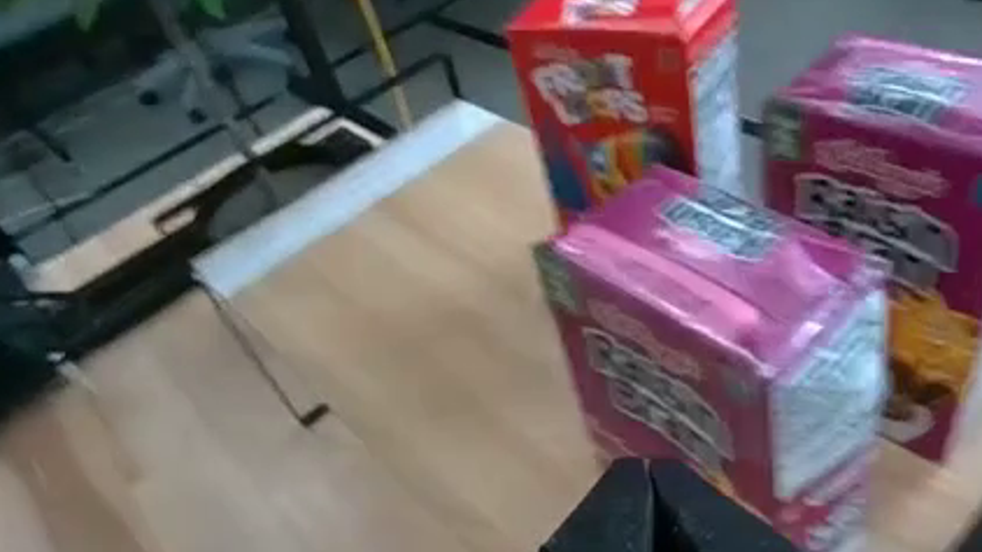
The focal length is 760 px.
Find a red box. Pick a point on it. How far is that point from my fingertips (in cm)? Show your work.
Where the fingertips would meet: pixel (656, 486), depth ≈ 10.9 cm
Red box: pixel (629, 92), depth ≈ 27.1 cm
Forward = object depth - fingertip depth = 27.1 - 10.9 = 16.2 cm
Right of the fingertips ≈ 0.6 cm
Down from the fingertips ≈ -11.4 cm
Distance = √(forward² + right² + down²) = √(16.2² + 0.6² + (-11.4)²) = 19.8 cm
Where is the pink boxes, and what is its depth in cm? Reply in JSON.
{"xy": [720, 357], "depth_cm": 15.0}
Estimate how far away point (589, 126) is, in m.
0.292
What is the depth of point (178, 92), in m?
3.116
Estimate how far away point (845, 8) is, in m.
2.566
